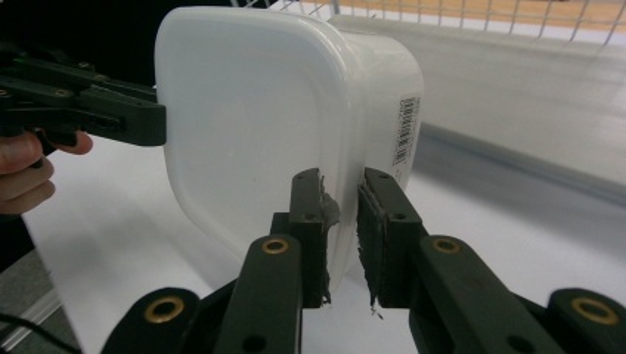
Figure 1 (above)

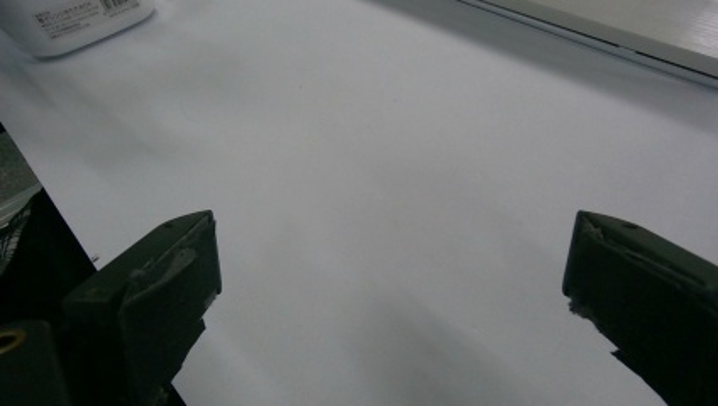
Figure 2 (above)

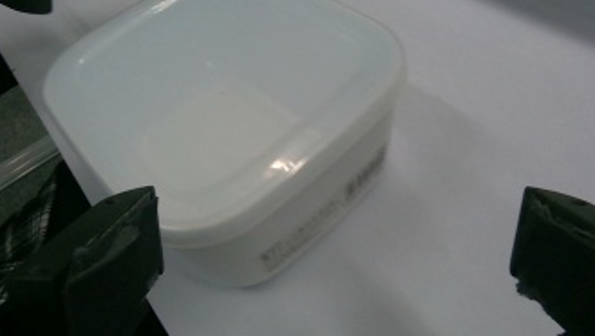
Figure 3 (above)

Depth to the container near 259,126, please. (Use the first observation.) 13.5 cm
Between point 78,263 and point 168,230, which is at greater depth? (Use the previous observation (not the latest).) point 78,263
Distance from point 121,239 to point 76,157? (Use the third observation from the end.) 18.2 cm
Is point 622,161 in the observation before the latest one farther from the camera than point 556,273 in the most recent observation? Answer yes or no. yes
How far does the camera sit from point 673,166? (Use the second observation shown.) 18.1 cm
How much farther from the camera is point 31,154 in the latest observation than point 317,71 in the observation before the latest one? 90.2 cm
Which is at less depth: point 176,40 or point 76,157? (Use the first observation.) point 176,40
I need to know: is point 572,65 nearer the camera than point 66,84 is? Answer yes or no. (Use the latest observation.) no
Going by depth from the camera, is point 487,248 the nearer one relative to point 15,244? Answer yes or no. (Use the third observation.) yes
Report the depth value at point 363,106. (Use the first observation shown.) 9.6 cm
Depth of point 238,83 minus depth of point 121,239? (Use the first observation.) -15.8 cm
